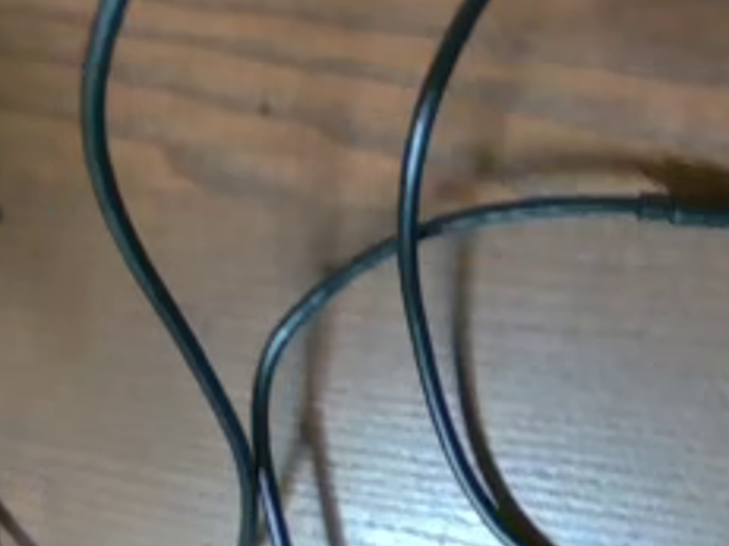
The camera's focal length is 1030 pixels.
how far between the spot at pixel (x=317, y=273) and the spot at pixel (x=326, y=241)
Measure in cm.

0.9 cm.

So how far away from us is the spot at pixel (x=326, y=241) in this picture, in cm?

26.3 cm.

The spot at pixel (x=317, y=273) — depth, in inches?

10.4 in.

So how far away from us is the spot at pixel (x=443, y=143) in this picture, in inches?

9.9 in.

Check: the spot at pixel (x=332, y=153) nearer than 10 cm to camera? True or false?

False.

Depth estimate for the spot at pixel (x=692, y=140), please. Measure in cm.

23.4 cm.

